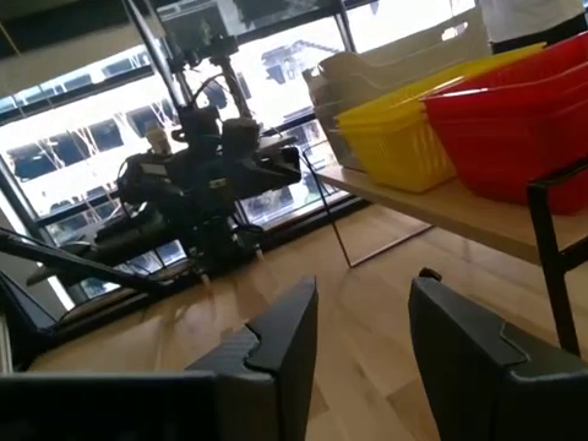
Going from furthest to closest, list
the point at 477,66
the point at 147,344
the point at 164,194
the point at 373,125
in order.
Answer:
the point at 164,194
the point at 147,344
the point at 477,66
the point at 373,125

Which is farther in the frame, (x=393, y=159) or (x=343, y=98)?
(x=343, y=98)

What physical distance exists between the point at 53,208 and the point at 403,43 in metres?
3.71

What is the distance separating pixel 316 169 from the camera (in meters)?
0.56

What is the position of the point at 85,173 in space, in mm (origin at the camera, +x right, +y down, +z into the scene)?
(-1736, -395, 3467)

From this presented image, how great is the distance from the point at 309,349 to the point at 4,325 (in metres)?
0.78

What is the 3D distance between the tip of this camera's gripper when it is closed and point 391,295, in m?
0.38

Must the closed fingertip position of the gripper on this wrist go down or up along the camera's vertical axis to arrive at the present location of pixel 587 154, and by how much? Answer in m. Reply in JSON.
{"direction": "up", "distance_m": 0.050}

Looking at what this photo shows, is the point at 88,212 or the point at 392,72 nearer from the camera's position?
the point at 392,72

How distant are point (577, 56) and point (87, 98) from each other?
12.211 feet

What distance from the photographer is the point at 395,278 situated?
0.50m

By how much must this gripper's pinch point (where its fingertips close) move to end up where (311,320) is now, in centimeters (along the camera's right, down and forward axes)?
(-1.6, 0.2, -2.4)

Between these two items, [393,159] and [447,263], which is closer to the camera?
[393,159]

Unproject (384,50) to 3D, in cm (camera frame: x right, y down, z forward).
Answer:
(9.3, -17.4, 39.9)

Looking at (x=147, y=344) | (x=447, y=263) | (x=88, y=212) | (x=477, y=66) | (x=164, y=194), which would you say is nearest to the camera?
(x=477, y=66)

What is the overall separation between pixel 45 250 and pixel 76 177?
310.7 cm

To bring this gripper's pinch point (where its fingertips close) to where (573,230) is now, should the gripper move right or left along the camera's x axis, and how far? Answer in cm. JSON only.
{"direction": "right", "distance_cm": 11.1}

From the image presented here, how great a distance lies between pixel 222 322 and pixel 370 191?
0.31m

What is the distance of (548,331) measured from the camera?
323 mm

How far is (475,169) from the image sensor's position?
0.25 meters

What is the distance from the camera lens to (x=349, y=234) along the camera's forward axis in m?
0.71

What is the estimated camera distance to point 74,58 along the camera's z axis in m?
3.29

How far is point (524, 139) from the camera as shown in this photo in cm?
18.8

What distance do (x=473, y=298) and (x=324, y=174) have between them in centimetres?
23.5

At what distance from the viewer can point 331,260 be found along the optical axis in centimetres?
63.0

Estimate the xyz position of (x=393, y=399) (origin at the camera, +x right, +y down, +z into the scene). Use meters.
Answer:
(0.083, 0.148, 0.321)

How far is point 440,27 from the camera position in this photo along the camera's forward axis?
0.41 m
